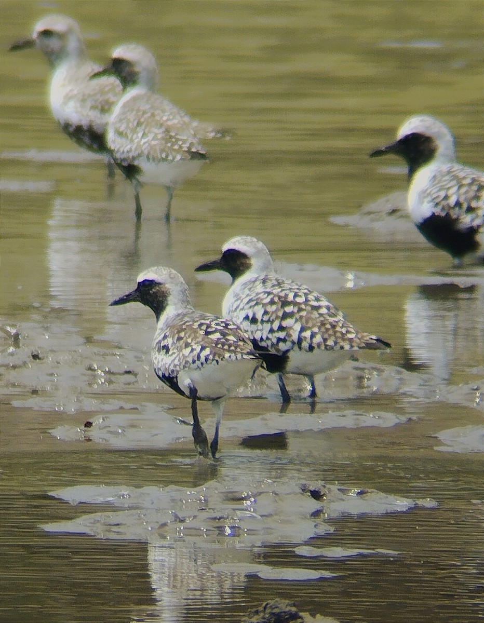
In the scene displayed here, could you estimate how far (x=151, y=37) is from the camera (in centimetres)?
2498

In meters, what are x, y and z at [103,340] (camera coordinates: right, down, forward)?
(-0.79, 0.16, 8.25)

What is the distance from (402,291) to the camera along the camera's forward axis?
9.83 metres

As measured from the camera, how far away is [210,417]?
22.5ft

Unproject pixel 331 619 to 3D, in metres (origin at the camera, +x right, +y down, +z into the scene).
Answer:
(0.26, 0.91, 4.28)

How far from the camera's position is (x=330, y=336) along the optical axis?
23.2ft

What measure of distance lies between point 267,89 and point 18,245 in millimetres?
8769

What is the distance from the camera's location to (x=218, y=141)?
54.2 feet

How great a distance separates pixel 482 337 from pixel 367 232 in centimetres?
352

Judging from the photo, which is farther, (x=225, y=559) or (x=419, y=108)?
(x=419, y=108)

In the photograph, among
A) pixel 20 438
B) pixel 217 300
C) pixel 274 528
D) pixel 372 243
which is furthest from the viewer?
pixel 372 243

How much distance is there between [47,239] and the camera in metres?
11.6

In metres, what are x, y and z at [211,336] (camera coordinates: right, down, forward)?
(-0.13, 0.11, 6.30)

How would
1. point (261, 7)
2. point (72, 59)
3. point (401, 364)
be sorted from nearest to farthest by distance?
point (401, 364) < point (72, 59) < point (261, 7)

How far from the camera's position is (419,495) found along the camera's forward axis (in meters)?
5.63

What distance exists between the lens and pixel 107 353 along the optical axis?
7.83 metres

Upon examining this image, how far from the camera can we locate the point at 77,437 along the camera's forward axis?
254 inches

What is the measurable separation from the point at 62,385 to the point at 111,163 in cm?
747

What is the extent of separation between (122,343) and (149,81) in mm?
5883

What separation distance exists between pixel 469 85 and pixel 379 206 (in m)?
8.31

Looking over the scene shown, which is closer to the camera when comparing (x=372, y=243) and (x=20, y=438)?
(x=20, y=438)

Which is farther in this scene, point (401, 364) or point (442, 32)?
point (442, 32)

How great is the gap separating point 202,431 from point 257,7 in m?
24.4
